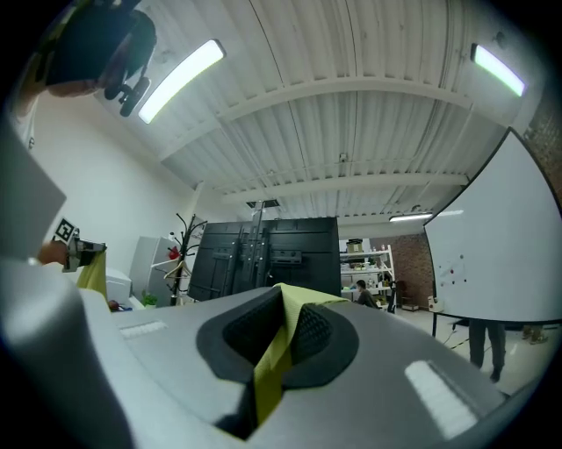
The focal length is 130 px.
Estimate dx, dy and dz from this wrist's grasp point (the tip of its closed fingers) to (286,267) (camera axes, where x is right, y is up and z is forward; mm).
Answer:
(31, -235, 711)

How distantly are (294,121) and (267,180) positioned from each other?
118.9 centimetres

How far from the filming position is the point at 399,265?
365.6 centimetres

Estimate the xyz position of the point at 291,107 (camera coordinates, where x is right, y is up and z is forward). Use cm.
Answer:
(10.1, 128.6, 119.8)

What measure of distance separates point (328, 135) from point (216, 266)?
190.7 centimetres

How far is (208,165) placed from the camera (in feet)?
6.818

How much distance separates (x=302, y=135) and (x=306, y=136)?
0.048 m

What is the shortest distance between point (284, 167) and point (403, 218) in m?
2.757

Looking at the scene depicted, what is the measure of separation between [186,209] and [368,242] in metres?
4.801

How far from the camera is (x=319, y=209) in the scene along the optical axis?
125.33 inches

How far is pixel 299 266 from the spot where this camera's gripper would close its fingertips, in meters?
0.738

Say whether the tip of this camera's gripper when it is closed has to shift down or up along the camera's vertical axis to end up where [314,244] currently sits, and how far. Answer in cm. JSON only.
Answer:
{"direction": "down", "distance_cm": 8.7}

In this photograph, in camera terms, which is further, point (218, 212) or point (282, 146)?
point (218, 212)

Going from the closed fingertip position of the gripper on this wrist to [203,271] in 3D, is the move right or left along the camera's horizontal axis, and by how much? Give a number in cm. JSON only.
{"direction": "left", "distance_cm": 65.1}

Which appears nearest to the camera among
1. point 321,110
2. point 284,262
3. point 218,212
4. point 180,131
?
point 284,262

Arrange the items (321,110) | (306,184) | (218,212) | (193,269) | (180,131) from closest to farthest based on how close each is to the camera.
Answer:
(193,269) → (321,110) → (180,131) → (306,184) → (218,212)

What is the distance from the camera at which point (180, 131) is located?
54.66 inches

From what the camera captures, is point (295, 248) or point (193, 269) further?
point (193, 269)

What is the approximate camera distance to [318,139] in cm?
154.7

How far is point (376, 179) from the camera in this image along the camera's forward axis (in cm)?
190.9

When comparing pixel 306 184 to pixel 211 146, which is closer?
pixel 211 146

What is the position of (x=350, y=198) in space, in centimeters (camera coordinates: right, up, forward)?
(146.2, 52.2, 265.1)

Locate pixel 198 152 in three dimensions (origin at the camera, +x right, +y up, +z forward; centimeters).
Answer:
(-137.5, 116.0, 180.7)

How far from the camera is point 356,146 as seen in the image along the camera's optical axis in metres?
1.547

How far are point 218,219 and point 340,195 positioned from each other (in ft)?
8.752

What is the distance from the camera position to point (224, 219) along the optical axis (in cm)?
293.8

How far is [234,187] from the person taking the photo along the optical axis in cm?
264.3
